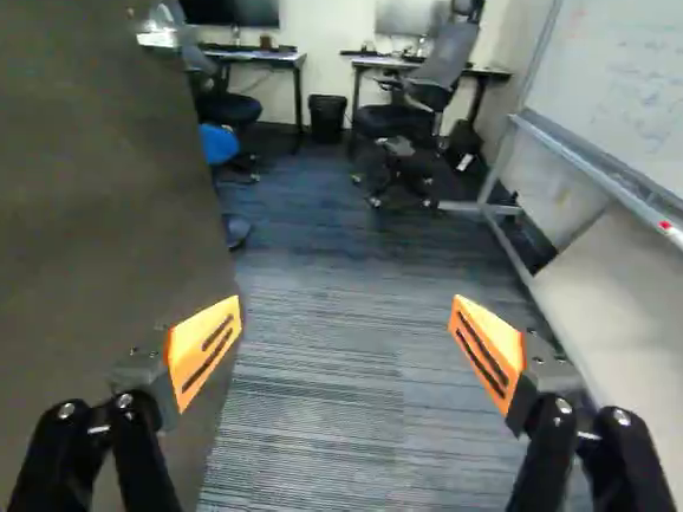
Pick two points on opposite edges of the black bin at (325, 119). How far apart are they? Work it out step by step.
Actual size ≈ 31.2 cm
Edges: (311, 119), (343, 119)
Size in the image = 343 - 311 = 32 px
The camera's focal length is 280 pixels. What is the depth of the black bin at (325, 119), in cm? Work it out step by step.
Distance = focal length · actual size / size in the image = 280 · 31.2 / 32 = 273.0 cm
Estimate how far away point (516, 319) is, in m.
1.284
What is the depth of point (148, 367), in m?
0.117
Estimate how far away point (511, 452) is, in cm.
88.2
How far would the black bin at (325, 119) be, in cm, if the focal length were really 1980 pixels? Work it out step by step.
Distance = focal length · actual size / size in the image = 1980 · 31.2 / 32 = 1930.5 cm
